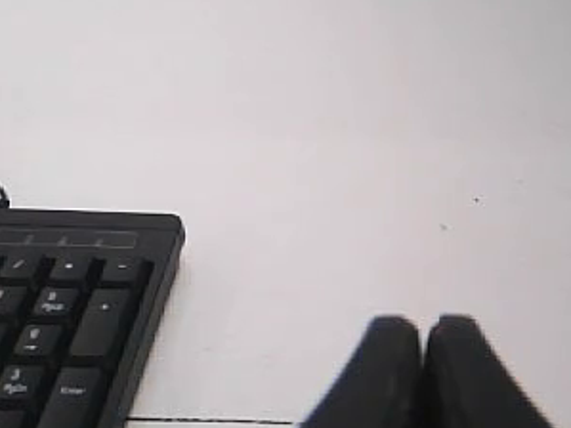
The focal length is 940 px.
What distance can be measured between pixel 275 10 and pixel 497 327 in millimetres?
322

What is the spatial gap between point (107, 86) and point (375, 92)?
0.151 m

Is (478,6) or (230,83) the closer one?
(230,83)

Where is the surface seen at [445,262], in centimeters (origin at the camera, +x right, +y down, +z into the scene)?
(7.1, 2.2, 41.2)

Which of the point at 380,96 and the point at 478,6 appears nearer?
the point at 380,96

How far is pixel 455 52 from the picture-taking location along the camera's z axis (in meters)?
0.572

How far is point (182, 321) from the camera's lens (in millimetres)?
392

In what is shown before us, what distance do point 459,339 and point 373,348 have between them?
0.033 feet

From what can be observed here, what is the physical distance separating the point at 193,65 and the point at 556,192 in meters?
0.233

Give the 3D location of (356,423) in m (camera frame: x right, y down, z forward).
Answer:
(0.007, 0.019, 0.088)

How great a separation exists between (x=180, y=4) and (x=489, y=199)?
284mm

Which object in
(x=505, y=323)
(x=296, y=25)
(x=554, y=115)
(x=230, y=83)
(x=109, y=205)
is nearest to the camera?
(x=505, y=323)

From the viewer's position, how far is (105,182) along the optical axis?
475 mm

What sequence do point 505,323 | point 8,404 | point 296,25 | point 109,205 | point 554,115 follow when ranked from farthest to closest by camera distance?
point 296,25 → point 554,115 → point 109,205 → point 505,323 → point 8,404

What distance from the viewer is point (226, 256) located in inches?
16.68

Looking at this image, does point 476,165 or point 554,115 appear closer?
point 476,165

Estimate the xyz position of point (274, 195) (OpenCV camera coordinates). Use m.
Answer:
(-0.005, -0.009, 0.459)

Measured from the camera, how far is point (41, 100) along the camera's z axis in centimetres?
54.0

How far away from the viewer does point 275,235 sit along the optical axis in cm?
43.4

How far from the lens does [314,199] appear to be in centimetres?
45.6

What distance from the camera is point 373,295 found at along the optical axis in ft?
1.306

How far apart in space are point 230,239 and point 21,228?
3.41 inches

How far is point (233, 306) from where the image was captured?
39.7 centimetres
